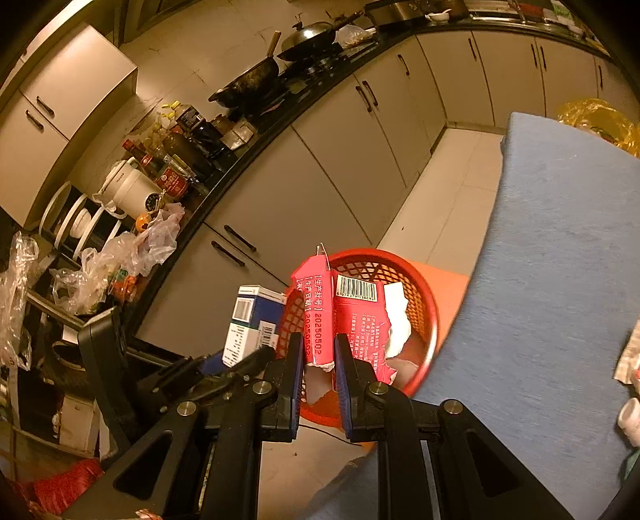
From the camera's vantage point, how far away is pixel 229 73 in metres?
0.843

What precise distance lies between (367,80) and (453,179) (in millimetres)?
723

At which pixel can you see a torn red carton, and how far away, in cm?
[344,316], 13.9 cm

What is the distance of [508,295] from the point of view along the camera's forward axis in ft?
0.598

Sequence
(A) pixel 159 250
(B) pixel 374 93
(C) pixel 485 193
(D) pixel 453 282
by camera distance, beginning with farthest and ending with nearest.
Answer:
(C) pixel 485 193, (B) pixel 374 93, (A) pixel 159 250, (D) pixel 453 282

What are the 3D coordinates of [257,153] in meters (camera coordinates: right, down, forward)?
(-0.161, -0.343, 0.616)

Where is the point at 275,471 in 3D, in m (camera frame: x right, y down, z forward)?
(-0.188, 0.927, 0.879)

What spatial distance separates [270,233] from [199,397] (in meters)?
0.645

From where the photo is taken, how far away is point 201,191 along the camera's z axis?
61.3 cm

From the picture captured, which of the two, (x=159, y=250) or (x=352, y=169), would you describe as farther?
(x=352, y=169)

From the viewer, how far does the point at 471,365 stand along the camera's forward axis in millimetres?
176

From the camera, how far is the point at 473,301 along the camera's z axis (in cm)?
20.1

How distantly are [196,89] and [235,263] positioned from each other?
0.878 m

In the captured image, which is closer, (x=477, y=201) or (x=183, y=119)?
(x=183, y=119)

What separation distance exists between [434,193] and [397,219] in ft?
0.863

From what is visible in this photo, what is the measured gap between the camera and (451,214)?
1.052 metres

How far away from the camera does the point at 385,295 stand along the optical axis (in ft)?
0.494

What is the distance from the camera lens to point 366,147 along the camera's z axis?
2.921 feet
